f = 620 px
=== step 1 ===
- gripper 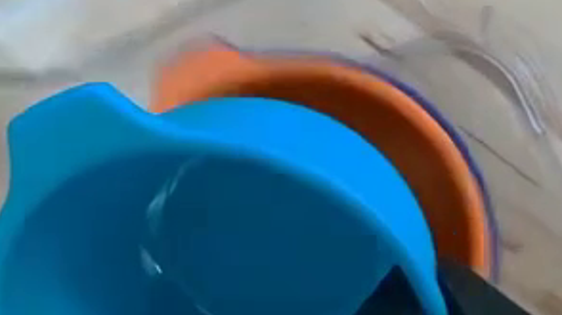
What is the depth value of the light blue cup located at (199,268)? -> ~5.1 inches
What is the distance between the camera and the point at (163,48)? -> ~8.1 inches
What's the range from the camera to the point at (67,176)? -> ~3.9 inches
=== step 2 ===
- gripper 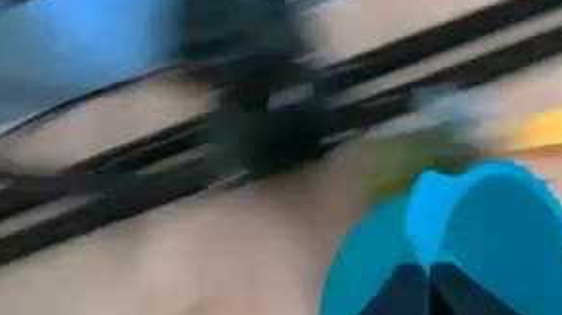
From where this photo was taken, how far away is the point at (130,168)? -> ~24.1 inches
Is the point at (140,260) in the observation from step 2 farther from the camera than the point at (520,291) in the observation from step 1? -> Yes
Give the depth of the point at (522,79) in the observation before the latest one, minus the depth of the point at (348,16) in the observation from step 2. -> -18.6 inches
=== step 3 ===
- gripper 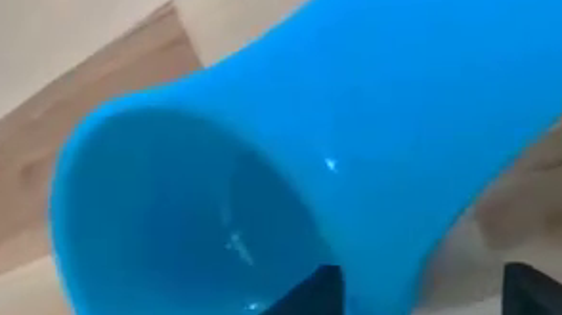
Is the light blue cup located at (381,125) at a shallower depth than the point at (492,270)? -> Yes
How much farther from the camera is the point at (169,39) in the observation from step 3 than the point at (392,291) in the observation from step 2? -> 2.6 inches
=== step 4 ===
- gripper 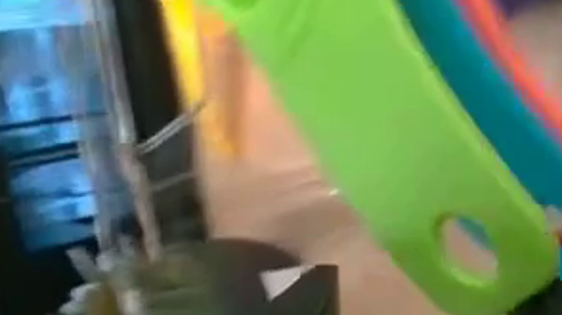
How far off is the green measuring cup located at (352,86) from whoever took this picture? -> ~3.7 inches
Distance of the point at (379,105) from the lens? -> ~3.6 inches
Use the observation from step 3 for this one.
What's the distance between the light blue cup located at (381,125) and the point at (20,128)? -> ~5.8 inches
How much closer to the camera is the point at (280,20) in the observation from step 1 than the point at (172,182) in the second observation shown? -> 15.0 inches
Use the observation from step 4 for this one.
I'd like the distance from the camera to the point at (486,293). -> ~3.6 inches
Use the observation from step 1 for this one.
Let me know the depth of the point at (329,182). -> ~3.5 inches
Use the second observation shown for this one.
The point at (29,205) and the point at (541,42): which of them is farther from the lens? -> The point at (29,205)
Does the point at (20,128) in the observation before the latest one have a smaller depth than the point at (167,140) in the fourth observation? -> Yes
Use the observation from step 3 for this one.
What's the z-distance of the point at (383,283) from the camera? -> ~3.6 inches
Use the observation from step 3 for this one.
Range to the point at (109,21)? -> ~6.5 inches
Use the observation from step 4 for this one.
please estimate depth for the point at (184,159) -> ~17.7 inches
